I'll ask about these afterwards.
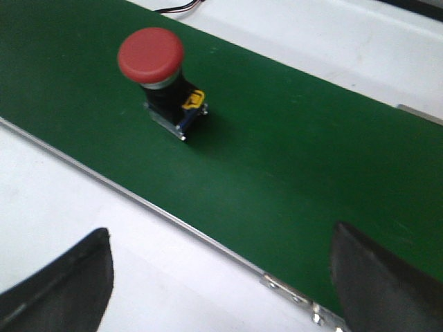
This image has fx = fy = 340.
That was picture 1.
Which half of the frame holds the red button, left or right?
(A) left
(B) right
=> (A) left
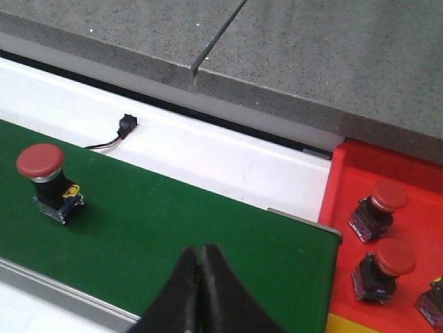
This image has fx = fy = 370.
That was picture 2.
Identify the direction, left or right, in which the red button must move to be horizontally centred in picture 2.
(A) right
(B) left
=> (A) right
